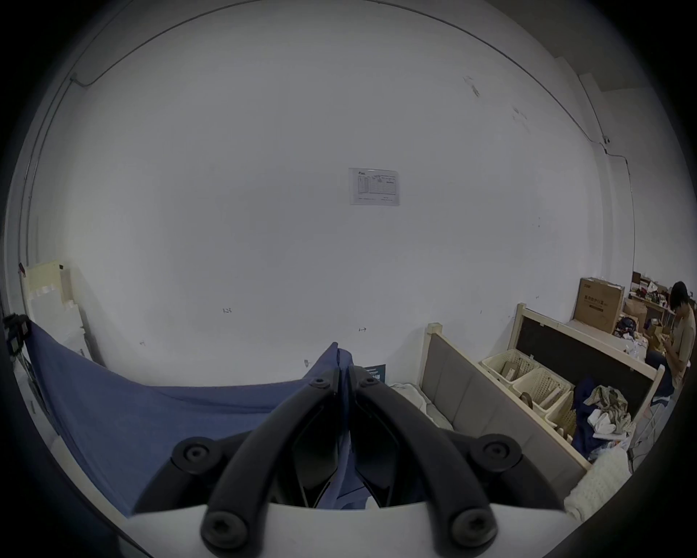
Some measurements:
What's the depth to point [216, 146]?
25.8 inches

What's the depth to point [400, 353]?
39.5 inches

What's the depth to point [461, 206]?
35.8 inches

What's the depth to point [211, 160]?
26.3 inches

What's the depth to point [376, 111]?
29.2 inches

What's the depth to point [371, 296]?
36.0 inches

